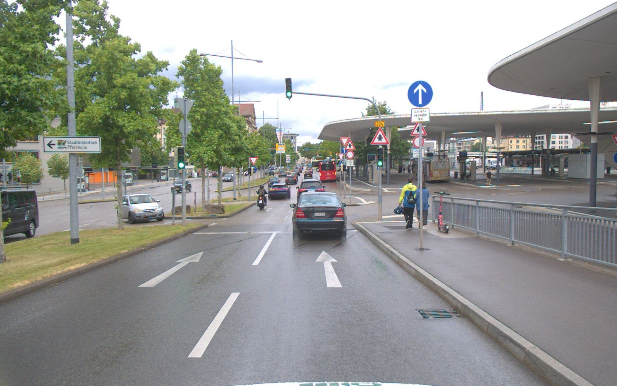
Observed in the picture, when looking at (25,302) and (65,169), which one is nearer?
(25,302)

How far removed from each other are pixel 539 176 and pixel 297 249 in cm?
6397

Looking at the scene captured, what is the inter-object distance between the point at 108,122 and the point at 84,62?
2.08 m

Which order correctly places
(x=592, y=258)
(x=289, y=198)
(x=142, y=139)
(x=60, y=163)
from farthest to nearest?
(x=60, y=163) > (x=289, y=198) > (x=142, y=139) > (x=592, y=258)

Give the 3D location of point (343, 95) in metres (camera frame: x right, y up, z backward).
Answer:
(1.32, 3.99, -23.00)

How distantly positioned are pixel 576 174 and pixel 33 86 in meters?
67.2

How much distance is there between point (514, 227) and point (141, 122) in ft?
39.1

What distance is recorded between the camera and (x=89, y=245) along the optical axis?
13.9m

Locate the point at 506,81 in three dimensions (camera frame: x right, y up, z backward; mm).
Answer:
(11619, 6211, -31267)

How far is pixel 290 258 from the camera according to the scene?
457 inches

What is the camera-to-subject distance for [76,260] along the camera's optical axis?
1085cm

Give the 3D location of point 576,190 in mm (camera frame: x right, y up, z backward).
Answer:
(22983, -73, -45450)

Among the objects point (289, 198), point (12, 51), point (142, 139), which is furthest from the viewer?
point (289, 198)

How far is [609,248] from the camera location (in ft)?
28.2

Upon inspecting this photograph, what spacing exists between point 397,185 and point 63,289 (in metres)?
56.0

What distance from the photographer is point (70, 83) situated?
1729 cm

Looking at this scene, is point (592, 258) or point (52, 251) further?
point (52, 251)

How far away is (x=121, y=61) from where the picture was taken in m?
17.0

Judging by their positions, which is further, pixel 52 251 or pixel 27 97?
pixel 52 251

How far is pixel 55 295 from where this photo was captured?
25.1ft

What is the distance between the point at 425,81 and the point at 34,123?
8123 mm

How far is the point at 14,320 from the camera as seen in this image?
6.16 m

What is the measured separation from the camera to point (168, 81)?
1790 cm
